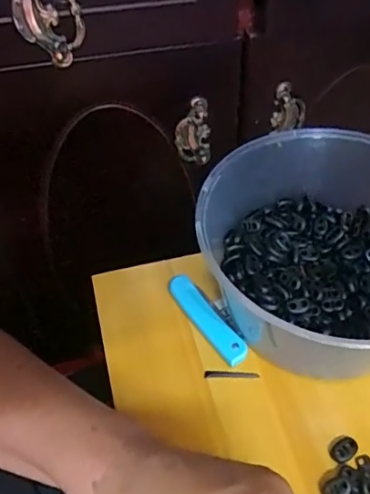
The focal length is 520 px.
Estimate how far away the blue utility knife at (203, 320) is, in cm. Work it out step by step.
Opposite edges: (171, 279), (243, 361)
Actual size across the line of sight ≈ 9.4 cm
Size in pixels = sqrt((243 - 171)^2 + (361 - 279)^2) = 109 px
Distance from the camera = focal length * actual size / size in pixels = 520 * 9.4 / 109 = 44.8 cm
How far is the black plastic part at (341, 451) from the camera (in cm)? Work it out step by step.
Opposite edges: (328, 449), (358, 449)
Actual size across the line of sight ≈ 2.2 cm
Size in pixels = 358 - 328 = 30 px
Distance from the camera = focal length * actual size / size in pixels = 520 * 2.2 / 30 = 38.1 cm
